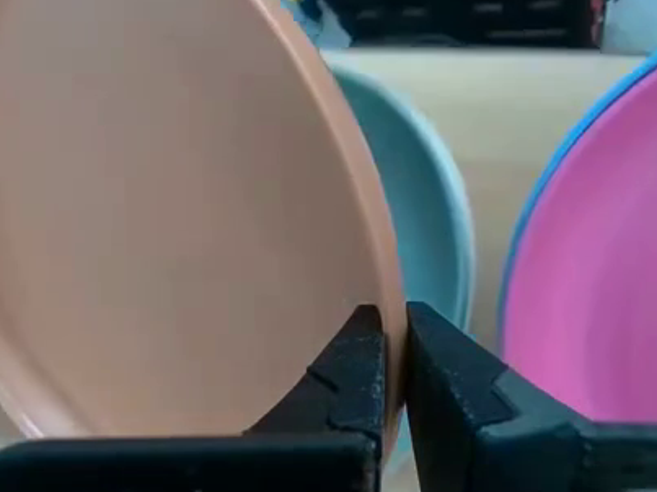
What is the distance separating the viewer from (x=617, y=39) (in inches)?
43.78

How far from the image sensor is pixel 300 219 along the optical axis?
112 millimetres

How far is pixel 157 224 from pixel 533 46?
43.35 inches

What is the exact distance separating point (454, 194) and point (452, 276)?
2.8 centimetres

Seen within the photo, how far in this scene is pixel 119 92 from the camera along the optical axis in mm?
127

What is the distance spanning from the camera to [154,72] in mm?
119

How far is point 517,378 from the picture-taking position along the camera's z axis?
2.81 inches

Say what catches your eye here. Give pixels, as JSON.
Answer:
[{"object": "mint plate", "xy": [439, 220]}]

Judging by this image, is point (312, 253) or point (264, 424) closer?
point (264, 424)

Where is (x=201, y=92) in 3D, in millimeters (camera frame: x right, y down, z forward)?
(-28, -34, 115)

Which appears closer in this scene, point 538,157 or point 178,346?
point 178,346

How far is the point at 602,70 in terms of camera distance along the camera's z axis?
0.202m

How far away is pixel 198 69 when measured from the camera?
113 mm

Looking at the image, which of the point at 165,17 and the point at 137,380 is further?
the point at 137,380

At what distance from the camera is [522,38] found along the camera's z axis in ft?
3.415

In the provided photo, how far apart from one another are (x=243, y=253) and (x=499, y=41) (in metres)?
1.101

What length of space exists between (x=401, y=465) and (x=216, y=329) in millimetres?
121

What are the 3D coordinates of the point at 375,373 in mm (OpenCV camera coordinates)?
(7, 18, 73)
